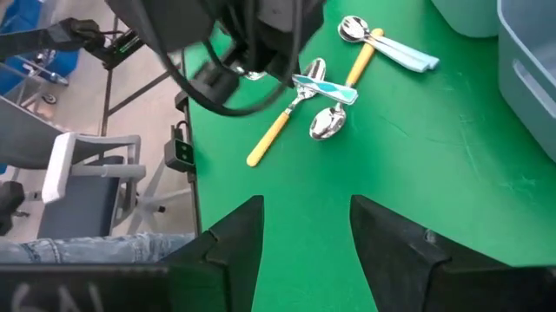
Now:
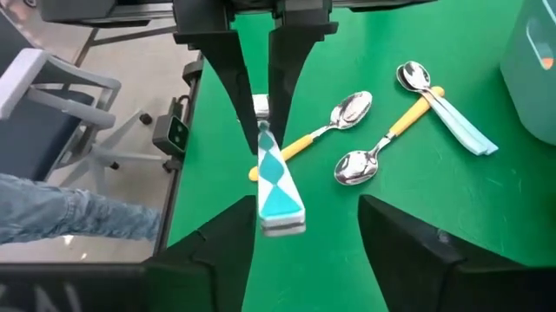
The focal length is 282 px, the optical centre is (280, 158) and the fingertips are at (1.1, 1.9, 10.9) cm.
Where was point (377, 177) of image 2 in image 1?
[348, 123]
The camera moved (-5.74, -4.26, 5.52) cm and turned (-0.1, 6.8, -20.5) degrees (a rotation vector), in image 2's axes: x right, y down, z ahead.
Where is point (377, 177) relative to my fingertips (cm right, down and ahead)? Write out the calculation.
Match in image 1: (348, 123)
Lens distortion: small
With the camera's turn undone = (348, 123) rotated by (0.1, -6.8, 20.5) degrees = (322, 143)
Disparity in x = 322 - 377 = -55 px
Pixels from centre = 322 - 280 = 42 px
Depth = (focal length * move right - pixels from centre * move ahead) / disparity = (282 * (-5.74) - 42 * 5.52) / (-55) = (-1618.68 - 231.84) / (-55) = -1850.52 / (-55) = 33.6 cm
Right of the camera = (x - centre x) * depth / focal length = (377 - 280) * 33.6 / 282 = 11.6 cm
Down from the camera = (y - centre y) * depth / focal length = (177 - 158) * 33.6 / 282 = 2.3 cm
Offset = (right, down, depth) - fingertips = (11.6, 2.3, 33.6) - (1.1, 1.9, 10.9) = (10.5, 0.4, 22.7) cm
Between the fingers? no
